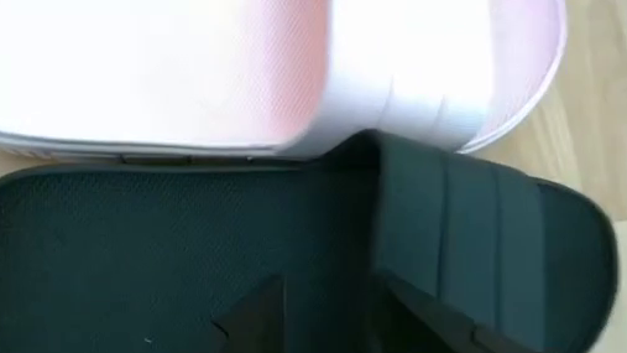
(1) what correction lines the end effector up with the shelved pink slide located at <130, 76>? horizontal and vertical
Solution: 67 mm to the left and 54 mm up should do it.
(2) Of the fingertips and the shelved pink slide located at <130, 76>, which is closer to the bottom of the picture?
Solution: The fingertips are nearer the bottom of the picture than the shelved pink slide located at <130, 76>.
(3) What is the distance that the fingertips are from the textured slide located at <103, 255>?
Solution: About 76 mm.
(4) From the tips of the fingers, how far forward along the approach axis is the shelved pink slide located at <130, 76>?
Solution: About 57 mm along the axis.
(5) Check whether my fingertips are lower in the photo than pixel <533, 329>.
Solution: No.
